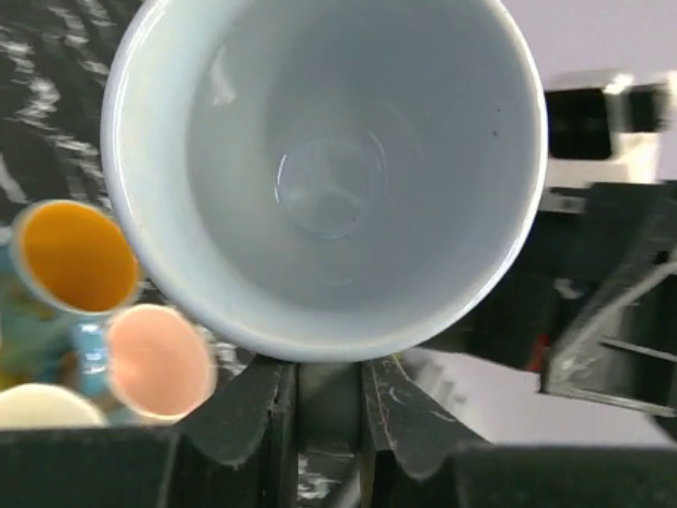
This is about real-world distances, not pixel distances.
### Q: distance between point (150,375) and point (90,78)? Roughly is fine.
approx 37 cm

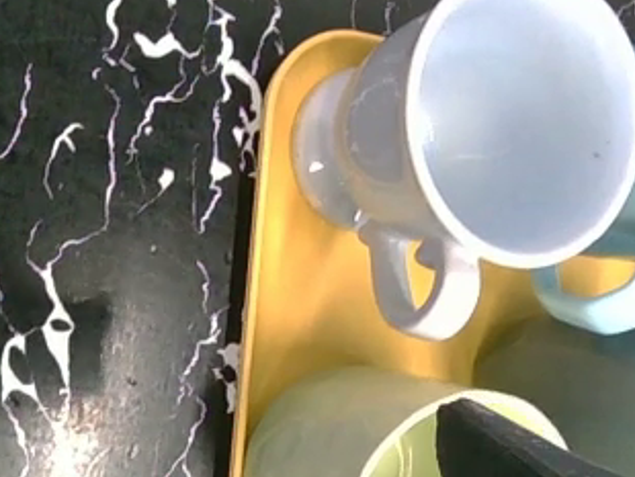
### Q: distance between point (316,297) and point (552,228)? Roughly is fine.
approx 10 cm

